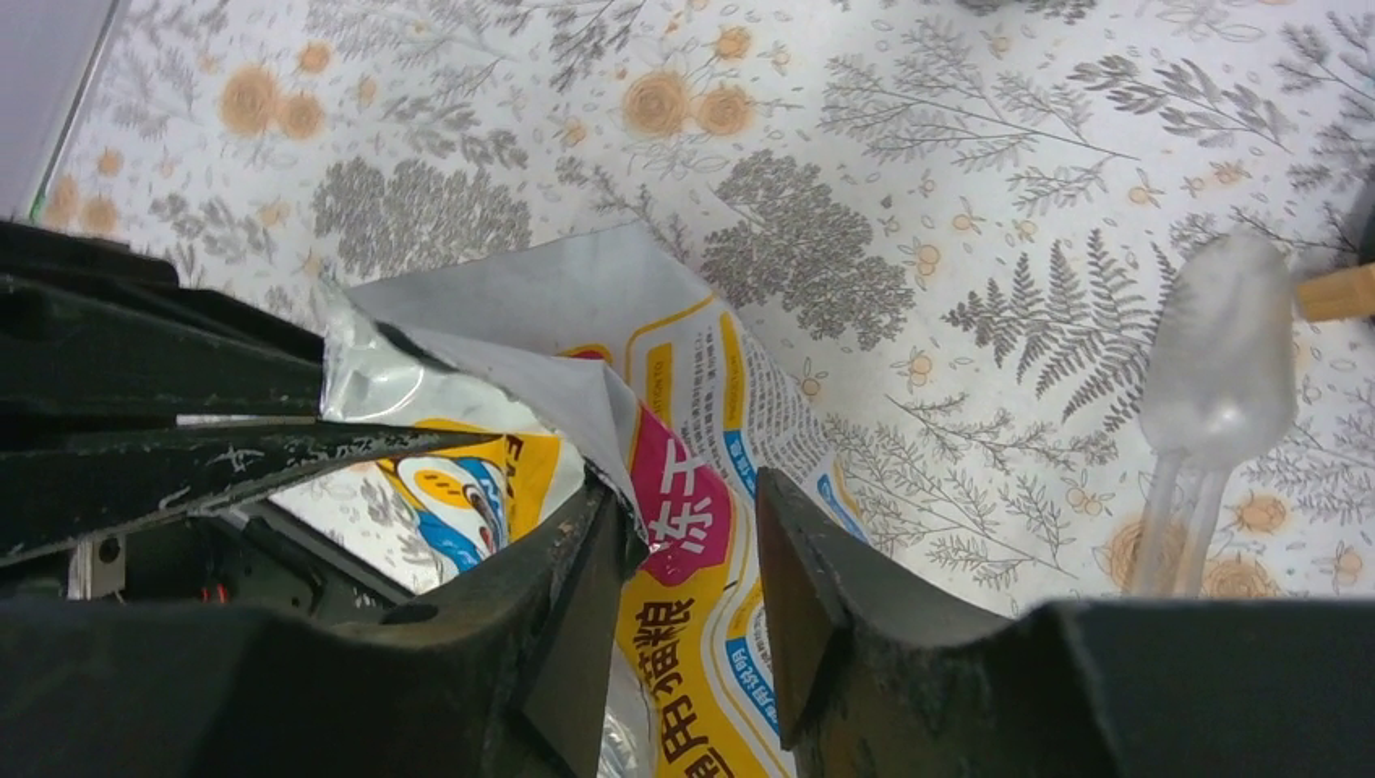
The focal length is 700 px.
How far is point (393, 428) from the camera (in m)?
0.141
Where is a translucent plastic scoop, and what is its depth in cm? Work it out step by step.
Pixel: (1220, 401)
Opposite edges: (1210, 539), (1230, 235)
Apparent size = √((1230 − 1210)² + (539 − 235)²) = 305 px
Actual size ≈ 15.3 cm
Distance = focal length × actual size / apparent size = 700 × 15.3 / 305 = 35.1 cm
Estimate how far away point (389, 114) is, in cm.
44.2
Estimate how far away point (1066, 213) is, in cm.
36.7
